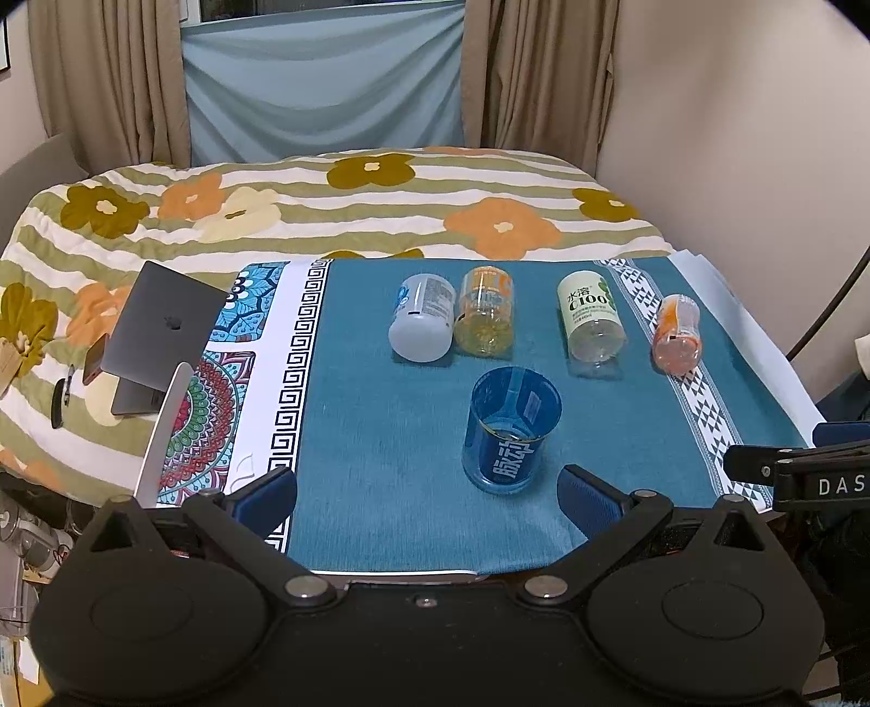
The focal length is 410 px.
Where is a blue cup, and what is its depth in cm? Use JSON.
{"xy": [515, 411], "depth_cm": 31.9}
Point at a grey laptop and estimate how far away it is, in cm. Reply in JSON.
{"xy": [170, 312], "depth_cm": 63.0}
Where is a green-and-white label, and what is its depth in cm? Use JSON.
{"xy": [584, 293], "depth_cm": 39.5}
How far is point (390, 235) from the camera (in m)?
0.89
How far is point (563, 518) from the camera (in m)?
0.30
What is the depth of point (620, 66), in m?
1.02
